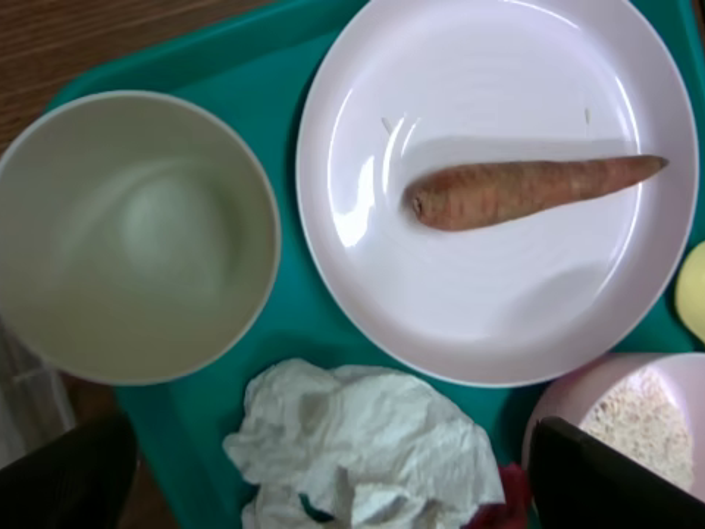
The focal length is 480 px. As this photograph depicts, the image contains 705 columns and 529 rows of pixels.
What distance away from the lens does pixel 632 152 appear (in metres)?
0.23

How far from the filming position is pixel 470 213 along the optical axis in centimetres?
19.7

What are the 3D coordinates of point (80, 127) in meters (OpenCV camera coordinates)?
(-0.072, -0.036, 0.123)

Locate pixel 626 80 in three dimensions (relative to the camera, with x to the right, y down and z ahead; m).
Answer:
(0.127, -0.086, 0.225)

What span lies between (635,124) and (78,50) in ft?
0.82

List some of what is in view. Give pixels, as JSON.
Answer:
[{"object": "white cup", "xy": [129, 237]}]

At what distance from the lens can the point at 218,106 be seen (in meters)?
0.20

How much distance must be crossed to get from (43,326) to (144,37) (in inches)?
5.30

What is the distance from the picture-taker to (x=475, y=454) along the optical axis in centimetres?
21.0

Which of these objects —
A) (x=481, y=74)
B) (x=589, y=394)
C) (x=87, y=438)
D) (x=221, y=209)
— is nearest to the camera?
(x=87, y=438)

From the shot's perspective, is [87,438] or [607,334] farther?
[607,334]

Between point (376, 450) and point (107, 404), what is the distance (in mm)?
120

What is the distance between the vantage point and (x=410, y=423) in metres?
0.21

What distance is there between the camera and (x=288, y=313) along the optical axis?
0.710 feet

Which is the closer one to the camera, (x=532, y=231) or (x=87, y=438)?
(x=87, y=438)

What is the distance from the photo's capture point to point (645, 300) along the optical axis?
226mm

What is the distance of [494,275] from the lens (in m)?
0.23

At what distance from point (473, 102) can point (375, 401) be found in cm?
14.3
